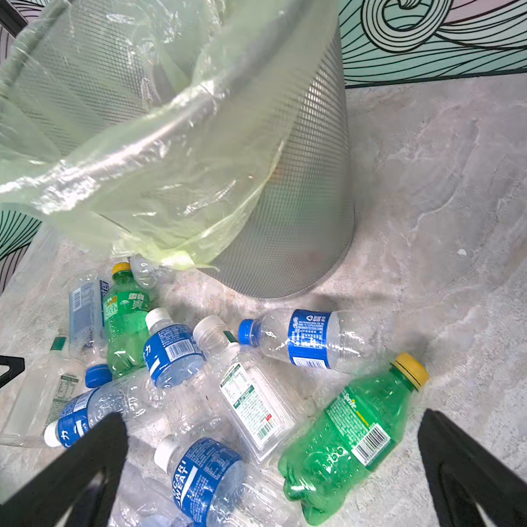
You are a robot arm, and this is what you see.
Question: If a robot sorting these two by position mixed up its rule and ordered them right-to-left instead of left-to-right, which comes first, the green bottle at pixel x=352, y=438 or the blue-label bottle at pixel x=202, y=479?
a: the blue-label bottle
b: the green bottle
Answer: b

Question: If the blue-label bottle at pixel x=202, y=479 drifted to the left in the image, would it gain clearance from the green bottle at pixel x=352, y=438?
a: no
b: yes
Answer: b

